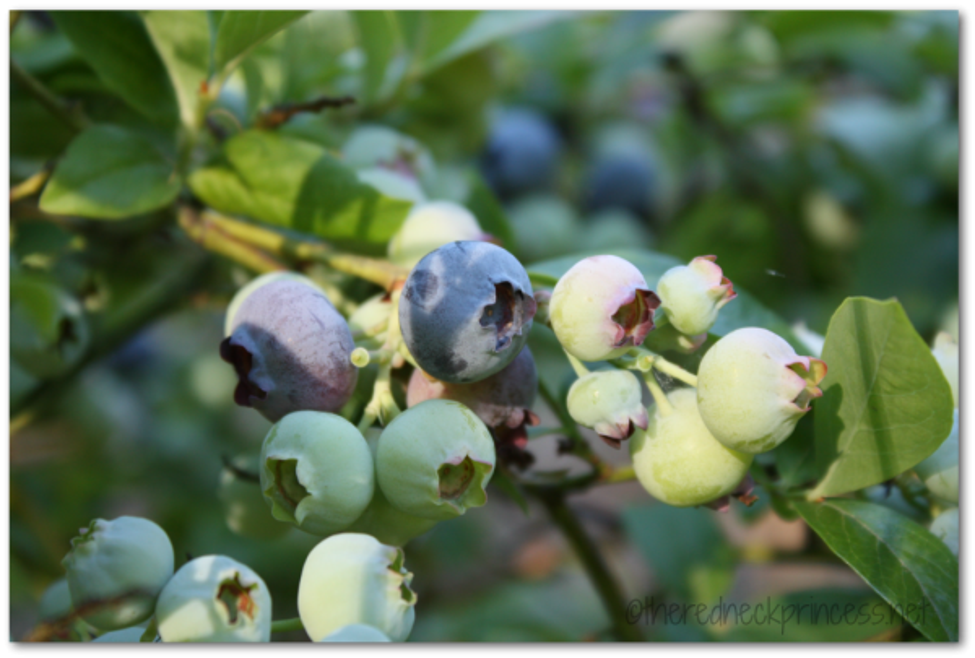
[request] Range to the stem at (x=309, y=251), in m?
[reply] It's roughly 0.131 metres from the lens.
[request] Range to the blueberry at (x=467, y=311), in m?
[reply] It's roughly 0.105 metres from the lens.
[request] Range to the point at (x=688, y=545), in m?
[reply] It's roughly 0.187 metres from the lens.
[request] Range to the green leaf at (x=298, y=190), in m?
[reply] It's roughly 0.130 metres from the lens.
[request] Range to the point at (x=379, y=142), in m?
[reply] It's roughly 0.153 metres from the lens.
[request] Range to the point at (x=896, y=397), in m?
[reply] It's roughly 0.112 metres from the lens.
